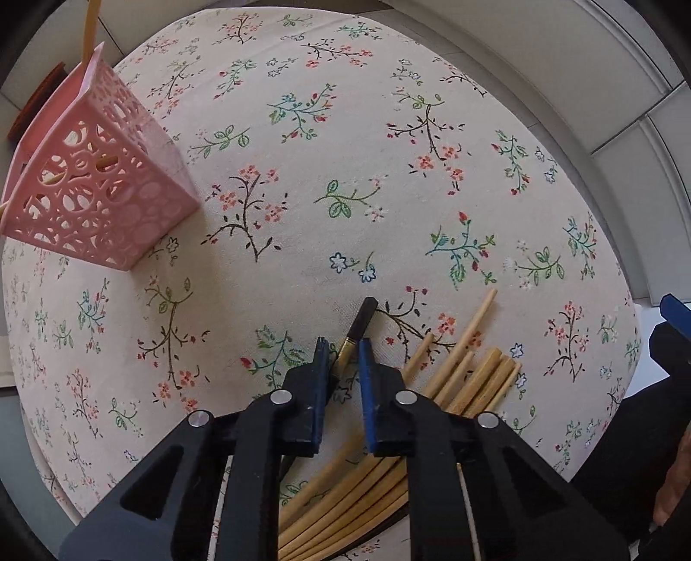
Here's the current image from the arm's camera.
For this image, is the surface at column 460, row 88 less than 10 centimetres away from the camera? Nope.
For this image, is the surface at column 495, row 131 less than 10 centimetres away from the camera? Nope.
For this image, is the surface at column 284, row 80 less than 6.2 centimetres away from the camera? Nope.
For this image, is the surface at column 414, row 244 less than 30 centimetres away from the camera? Yep.
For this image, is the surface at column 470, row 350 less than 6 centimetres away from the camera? Nope.
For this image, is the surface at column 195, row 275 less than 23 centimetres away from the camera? Yep.
